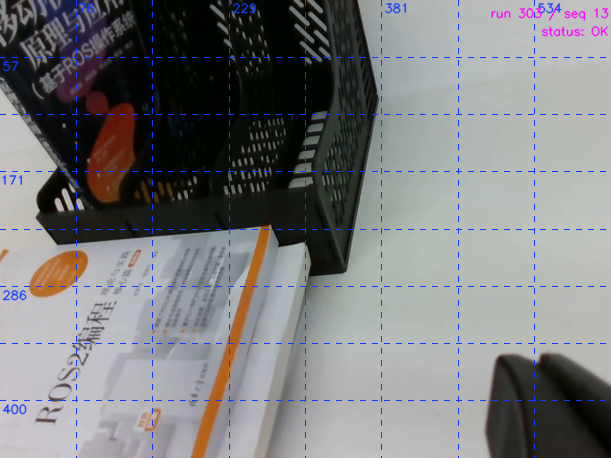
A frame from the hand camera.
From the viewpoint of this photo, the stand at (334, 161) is 0.468 m away.
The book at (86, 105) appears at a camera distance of 0.469 m.
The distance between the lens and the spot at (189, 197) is 0.576 m.
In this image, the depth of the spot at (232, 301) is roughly 0.402 m.
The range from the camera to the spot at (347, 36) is 0.535 m.
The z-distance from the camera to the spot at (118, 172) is 0.502 m.
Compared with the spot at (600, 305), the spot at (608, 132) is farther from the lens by 0.118 m.
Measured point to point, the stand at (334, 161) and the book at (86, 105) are 0.205 m apart.
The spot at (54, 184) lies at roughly 0.513 m from the camera.
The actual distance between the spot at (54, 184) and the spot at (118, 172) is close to 0.061 m.
